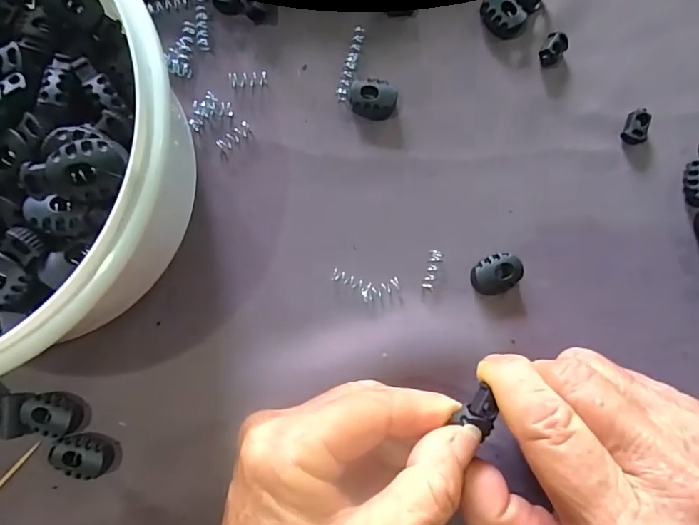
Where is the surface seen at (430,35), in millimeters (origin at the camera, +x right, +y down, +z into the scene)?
(40, -111, 221)

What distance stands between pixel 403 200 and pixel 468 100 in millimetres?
58

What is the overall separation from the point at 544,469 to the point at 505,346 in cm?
6.4

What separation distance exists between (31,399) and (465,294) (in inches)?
7.70

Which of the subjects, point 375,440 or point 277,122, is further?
point 277,122

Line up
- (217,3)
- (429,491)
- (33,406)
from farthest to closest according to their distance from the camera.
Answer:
(217,3), (33,406), (429,491)

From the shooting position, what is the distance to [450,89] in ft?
0.715

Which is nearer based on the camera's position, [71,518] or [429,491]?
[429,491]

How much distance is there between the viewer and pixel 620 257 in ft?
0.686

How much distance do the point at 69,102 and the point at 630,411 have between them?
0.676ft

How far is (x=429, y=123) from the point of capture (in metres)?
0.216

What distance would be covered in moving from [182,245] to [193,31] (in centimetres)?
10.2

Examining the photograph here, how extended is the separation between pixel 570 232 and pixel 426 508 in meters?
0.137

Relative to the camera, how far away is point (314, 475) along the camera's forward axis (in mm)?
143

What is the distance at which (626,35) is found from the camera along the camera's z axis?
0.219 meters

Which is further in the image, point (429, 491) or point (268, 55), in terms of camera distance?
point (268, 55)

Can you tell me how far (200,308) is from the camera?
0.205 metres

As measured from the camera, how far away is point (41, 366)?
0.671 feet

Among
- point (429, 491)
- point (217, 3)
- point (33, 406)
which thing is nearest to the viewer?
point (429, 491)

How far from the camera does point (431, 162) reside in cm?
21.4

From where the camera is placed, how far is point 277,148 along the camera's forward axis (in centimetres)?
21.3

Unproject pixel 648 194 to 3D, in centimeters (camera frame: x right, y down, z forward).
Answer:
(14.1, -3.2, 21.3)

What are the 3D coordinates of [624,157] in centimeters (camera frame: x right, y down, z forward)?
(13.1, -5.0, 21.5)
